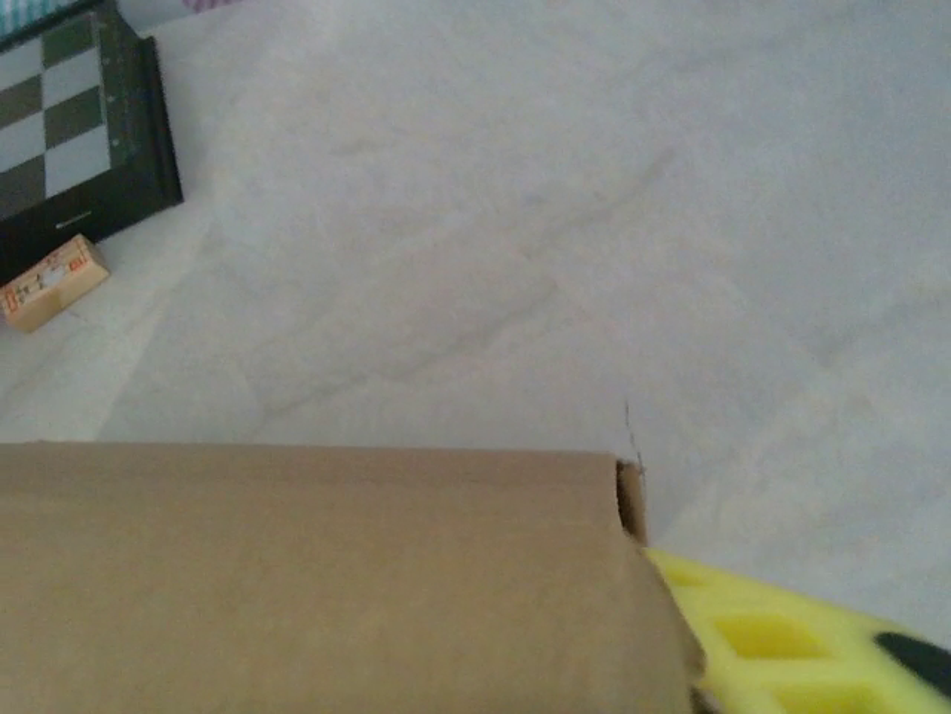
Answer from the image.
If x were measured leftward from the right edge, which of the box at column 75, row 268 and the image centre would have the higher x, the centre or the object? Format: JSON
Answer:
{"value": "the object"}
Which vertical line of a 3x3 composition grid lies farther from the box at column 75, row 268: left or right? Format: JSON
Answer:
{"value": "right"}
